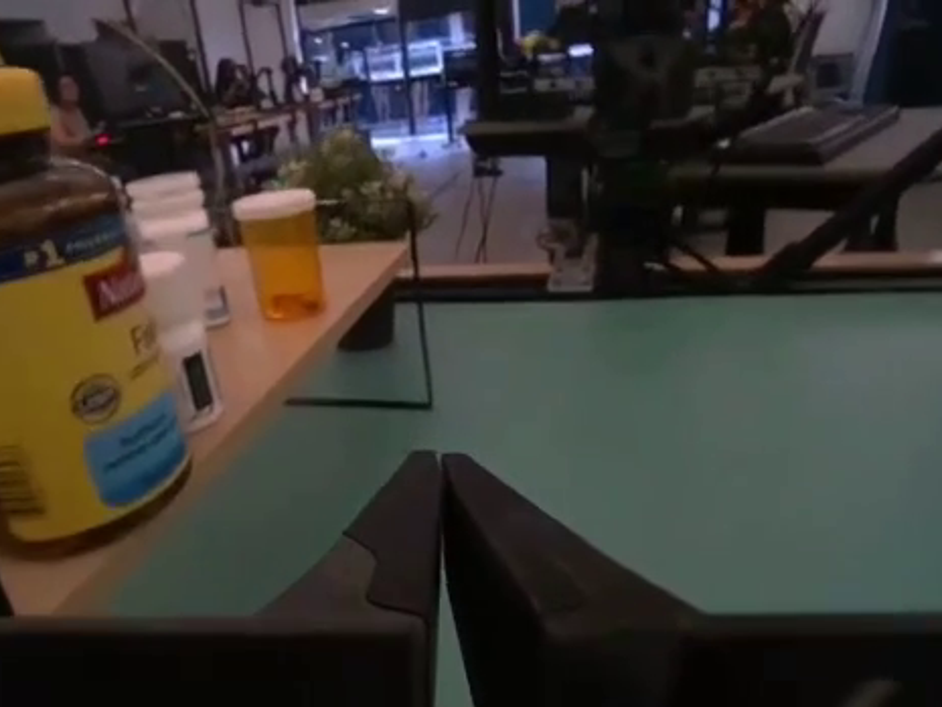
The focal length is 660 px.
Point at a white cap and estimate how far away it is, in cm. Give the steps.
Location: (264, 205)
Endpoints: (233, 211), (315, 198)
Apparent span = √((315 − 233)² + (211 − 198)²) = 83 px
Physical span ≈ 4.6 cm
Distance from the camera = focal length × physical span ÷ apparent span = 660 × 4.6 ÷ 83 = 36.6 cm
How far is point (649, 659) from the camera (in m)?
0.040
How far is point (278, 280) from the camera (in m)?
0.373
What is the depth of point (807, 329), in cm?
59.4
